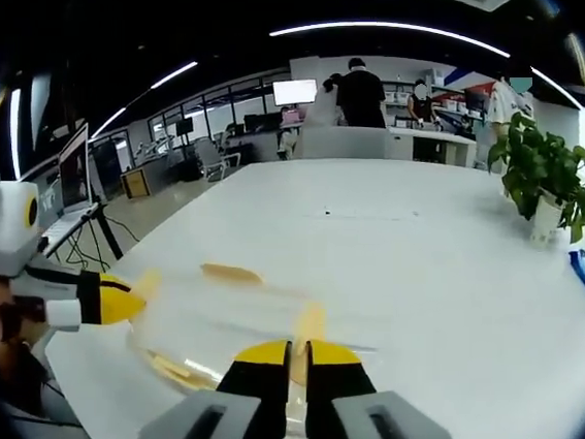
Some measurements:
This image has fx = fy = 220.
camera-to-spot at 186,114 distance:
4549 mm
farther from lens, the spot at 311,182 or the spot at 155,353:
the spot at 311,182
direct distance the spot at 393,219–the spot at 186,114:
5697 mm
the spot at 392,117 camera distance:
3570 mm
